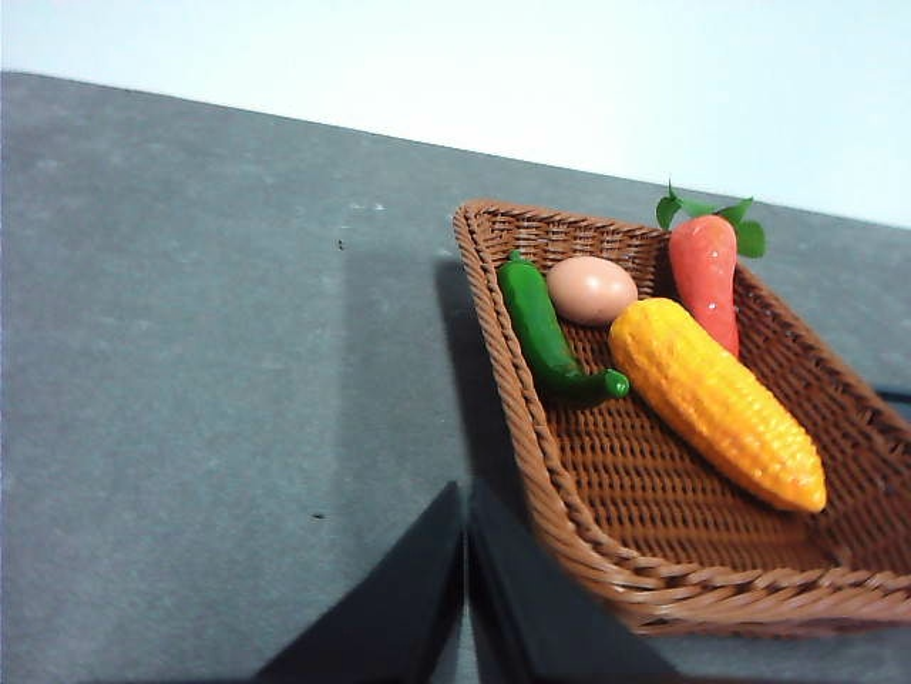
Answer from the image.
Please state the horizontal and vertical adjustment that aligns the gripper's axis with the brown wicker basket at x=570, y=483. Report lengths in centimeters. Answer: To center the brown wicker basket at x=570, y=483 on the tool axis, the gripper moves 3.3 cm right and 4.7 cm down.
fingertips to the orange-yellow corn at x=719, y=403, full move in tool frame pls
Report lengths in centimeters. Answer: Using the gripper's own axes, the move from the fingertips to the orange-yellow corn at x=719, y=403 is 11.9 cm right, 6.3 cm down and 17.2 cm forward.
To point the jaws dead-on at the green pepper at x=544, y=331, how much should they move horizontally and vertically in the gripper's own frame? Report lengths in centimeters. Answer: To line the gripper up with the green pepper at x=544, y=331 in its own frame, it should move 4.1 cm right and 4.6 cm down.
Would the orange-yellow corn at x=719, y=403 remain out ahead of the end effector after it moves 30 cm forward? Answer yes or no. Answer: No
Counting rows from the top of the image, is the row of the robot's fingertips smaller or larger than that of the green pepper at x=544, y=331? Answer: The row number is larger for the robot's fingertips.
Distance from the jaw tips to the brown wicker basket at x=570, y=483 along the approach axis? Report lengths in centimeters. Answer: The brown wicker basket at x=570, y=483 is 7.8 cm ahead.
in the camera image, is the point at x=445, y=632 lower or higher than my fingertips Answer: The point at x=445, y=632 is lower in the camera image.
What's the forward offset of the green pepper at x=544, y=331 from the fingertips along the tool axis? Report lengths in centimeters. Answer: 22.5 cm more.
